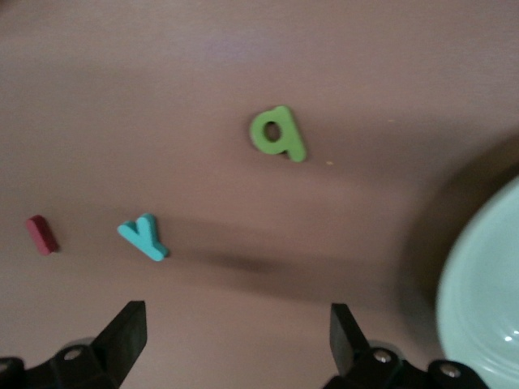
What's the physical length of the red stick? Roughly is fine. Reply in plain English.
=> Lengthwise, the red stick comes in at around 3 cm.
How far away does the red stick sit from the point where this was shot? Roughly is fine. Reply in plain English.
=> The distance between the camera and the red stick comes out to 21 cm.
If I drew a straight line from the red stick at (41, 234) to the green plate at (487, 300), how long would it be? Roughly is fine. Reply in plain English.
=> The 3D distance between the red stick and the green plate comes to 30 cm.
